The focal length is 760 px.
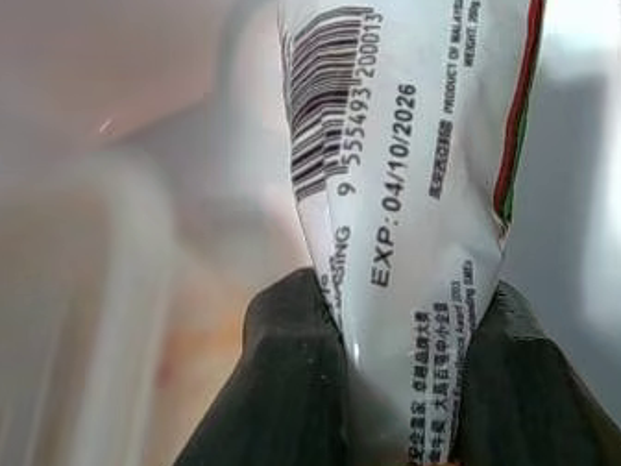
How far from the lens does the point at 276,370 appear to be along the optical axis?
68 mm

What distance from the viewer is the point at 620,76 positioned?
159 mm

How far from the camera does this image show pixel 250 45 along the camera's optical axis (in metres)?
0.227

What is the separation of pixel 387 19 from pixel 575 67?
96 millimetres

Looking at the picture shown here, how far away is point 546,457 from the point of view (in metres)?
0.062

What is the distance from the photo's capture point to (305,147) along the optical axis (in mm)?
87

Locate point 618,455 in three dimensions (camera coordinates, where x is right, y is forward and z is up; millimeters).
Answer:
(26, 63, -19)

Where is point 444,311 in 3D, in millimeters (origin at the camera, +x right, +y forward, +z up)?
(14, 76, -8)

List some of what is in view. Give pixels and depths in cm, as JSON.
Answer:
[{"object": "white printed packet", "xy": [416, 74], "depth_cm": 8.4}]

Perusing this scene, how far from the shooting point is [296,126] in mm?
90

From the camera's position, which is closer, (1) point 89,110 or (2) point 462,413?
(2) point 462,413

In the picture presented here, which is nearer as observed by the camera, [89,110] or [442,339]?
[442,339]

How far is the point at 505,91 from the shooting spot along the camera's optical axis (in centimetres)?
8.6

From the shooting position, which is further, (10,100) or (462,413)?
(10,100)

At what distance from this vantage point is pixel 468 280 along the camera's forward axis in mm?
77

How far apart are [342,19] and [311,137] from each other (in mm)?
14

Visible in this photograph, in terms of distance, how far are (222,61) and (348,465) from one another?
7.40 inches

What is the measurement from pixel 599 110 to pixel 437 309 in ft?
0.335
